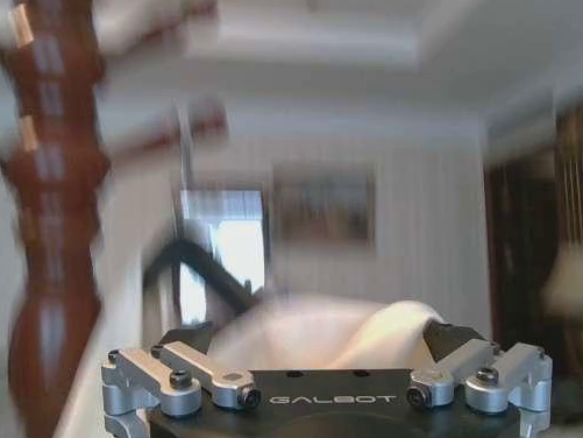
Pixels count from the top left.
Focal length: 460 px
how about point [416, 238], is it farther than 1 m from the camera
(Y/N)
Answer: Y.
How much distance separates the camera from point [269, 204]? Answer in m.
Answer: About 3.51 m.
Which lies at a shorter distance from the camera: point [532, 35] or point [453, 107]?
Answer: Point [532, 35].
